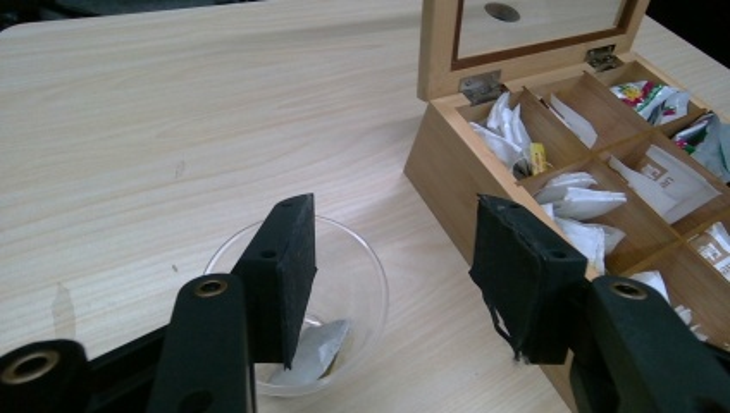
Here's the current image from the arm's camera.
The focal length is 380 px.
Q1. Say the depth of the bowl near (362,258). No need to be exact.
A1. That's 10 inches.

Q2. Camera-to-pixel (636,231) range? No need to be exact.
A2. Looks like 9 inches.

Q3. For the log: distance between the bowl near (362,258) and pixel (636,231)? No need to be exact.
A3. Around 7 inches, point to point.

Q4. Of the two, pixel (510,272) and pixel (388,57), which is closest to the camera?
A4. Pixel (510,272) is nearer.

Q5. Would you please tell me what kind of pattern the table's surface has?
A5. Light wood grain

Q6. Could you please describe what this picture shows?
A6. A black two-fingered gripper is held open above a pale wooden table, with a clear round container holding a small packet on the left and an open, divided wooden box filled with packets on the right.

